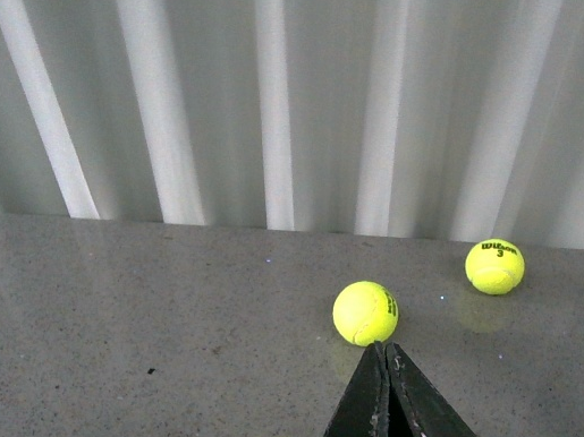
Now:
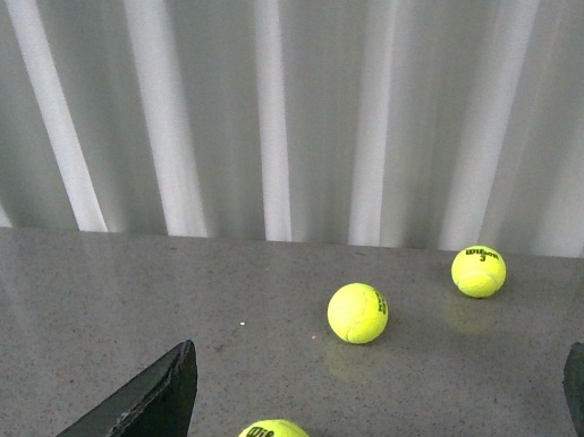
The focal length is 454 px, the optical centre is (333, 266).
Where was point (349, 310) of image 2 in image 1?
[357, 312]
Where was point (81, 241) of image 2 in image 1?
[71, 229]
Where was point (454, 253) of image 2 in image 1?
[467, 244]
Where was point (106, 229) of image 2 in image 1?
[97, 216]
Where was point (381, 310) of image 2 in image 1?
[391, 312]
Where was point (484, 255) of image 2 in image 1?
[502, 250]
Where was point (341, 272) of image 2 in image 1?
[348, 265]
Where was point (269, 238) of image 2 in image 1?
[270, 226]
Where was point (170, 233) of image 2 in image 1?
[166, 221]
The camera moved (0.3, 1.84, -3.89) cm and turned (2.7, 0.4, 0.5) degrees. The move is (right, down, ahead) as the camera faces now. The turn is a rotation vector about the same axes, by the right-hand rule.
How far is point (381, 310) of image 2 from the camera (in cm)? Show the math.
In image 1: (391, 312)
Lens distortion: small
Corrected for the turn = (391, 312) rotated by (-2.7, -0.4, -0.5) degrees = (389, 333)
Shift in y = 333 - 310 = 23 px
Pixels from centre = 333 - 266 = 67 px
Depth = (focal length · move down - pixels from centre · move ahead) / shift = (454 · 1.84 - 67 · (-3.89)) / 23 = (835.36 - (-260.63)) / 23 = 1095.99 / 23 = 47.7 cm
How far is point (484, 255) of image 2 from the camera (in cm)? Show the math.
In image 1: (502, 250)
Lens distortion: small
Corrected for the turn = (502, 250) rotated by (-2.7, -0.4, -0.5) degrees = (498, 270)
Shift in y = 270 - 255 = 15 px
Pixels from centre = 270 - 266 = 4 px
Depth = (focal length · move down - pixels from centre · move ahead) / shift = (454 · 1.84 - 4 · (-3.89)) / 15 = (835.36 - (-15.56)) / 15 = 850.92 / 15 = 56.7 cm
